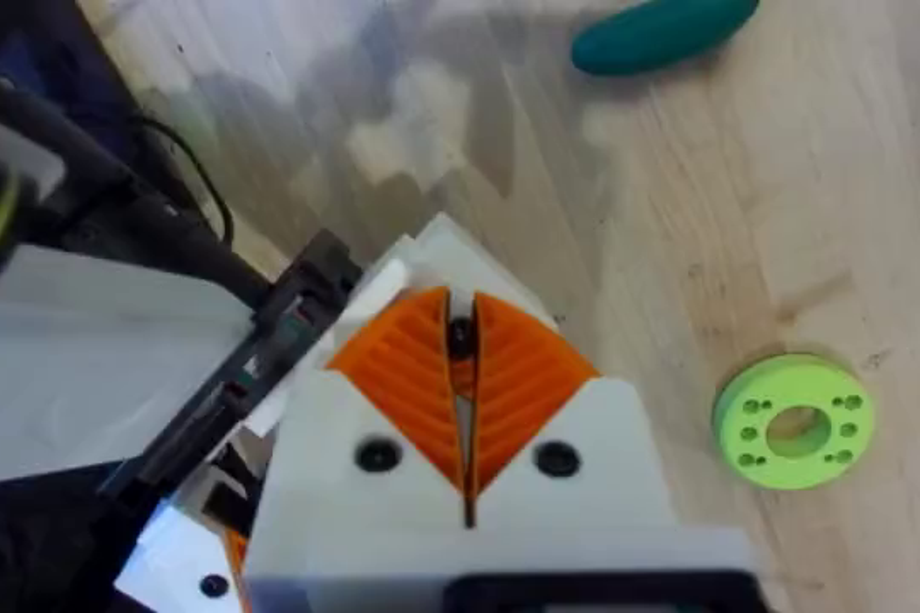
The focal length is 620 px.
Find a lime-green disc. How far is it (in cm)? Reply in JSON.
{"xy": [793, 416], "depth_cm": 39.0}
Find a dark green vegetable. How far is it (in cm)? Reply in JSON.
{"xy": [665, 31], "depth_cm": 29.2}
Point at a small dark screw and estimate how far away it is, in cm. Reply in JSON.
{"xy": [557, 462], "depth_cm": 13.8}
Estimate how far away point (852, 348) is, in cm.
37.3
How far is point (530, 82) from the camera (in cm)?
33.0
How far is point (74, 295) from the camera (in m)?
0.13
